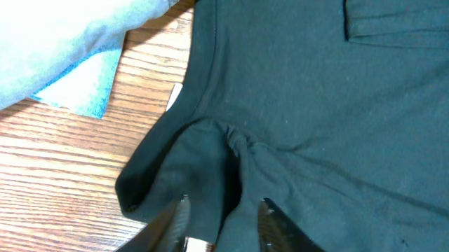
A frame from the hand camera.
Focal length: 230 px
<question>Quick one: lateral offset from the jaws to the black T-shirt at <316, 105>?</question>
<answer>85 mm to the right</answer>
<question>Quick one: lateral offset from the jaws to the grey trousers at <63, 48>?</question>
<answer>92 mm to the left</answer>
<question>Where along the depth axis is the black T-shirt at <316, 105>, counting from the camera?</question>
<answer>Approx. 211 mm</answer>
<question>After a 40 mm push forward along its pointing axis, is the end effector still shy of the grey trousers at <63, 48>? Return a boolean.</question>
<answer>True</answer>
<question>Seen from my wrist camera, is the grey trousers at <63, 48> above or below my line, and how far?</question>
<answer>55 mm up</answer>
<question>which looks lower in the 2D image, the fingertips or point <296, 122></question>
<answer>The fingertips</answer>
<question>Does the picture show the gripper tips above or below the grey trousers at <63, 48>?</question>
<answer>Below</answer>
